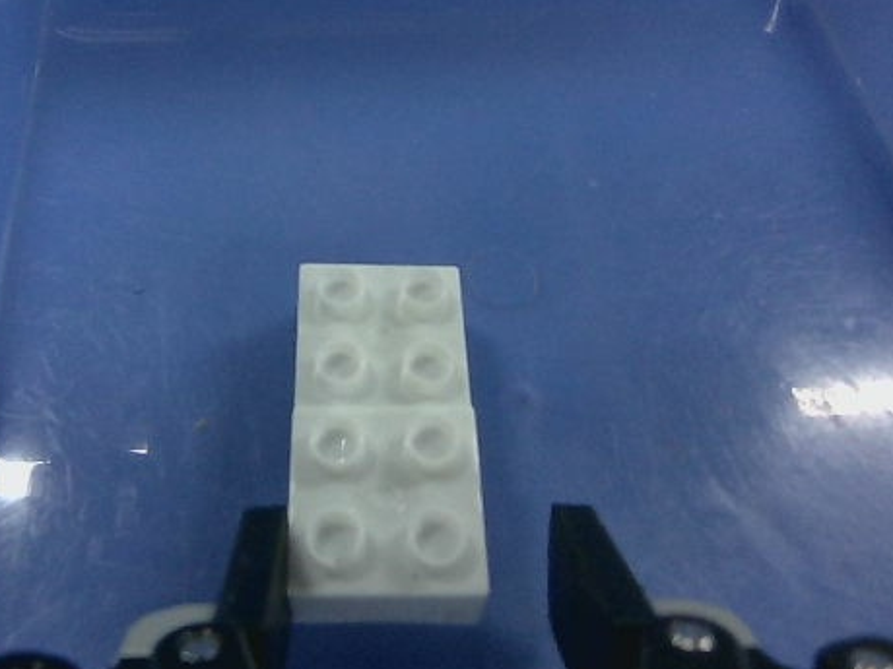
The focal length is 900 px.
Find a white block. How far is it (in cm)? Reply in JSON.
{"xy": [383, 503], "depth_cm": 15.0}
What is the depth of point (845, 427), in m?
0.186
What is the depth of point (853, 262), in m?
0.211
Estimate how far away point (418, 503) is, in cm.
15.0
